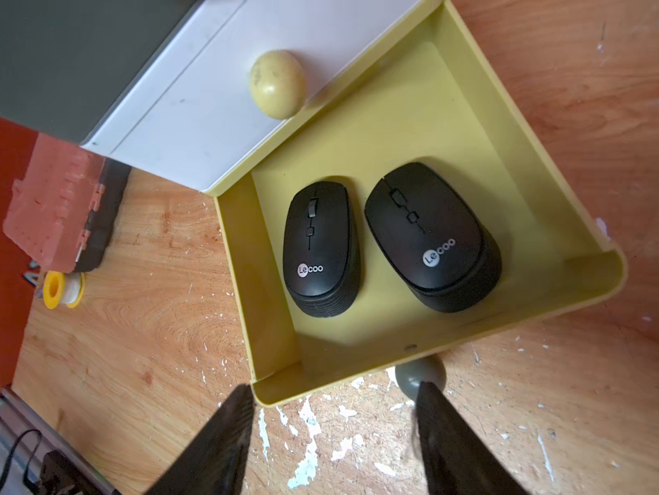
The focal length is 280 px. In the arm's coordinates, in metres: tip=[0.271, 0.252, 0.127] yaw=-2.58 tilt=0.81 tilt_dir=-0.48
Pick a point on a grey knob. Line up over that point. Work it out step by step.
Grey knob: pixel (418, 372)
Where the gripper would land: (388, 369)
Gap right in the image ≈ 0.011 m
Gap up in the image ≈ -0.003 m
Image right, in the arm's axes = (cos(yaw), sin(yaw)) = (cos(-2.58), sin(-2.58)) = (-0.846, -0.533)
Image up, in the arm's axes = (-sin(yaw), cos(yaw)) = (0.533, -0.846)
Move = gap right × image right + gap up × image up = 0.011 × (-0.846, -0.533) + (-0.003) × (0.533, -0.846) = (-0.011, -0.003) m
Goal = tip + move = (0.271, 0.252) + (-0.011, -0.003) = (0.260, 0.249) m
Distance to move = √((-0.011)² + (-0.003)²) = 0.011 m
Lined up before the move (within 0.02 m)? 0.011 < 0.02, so yes
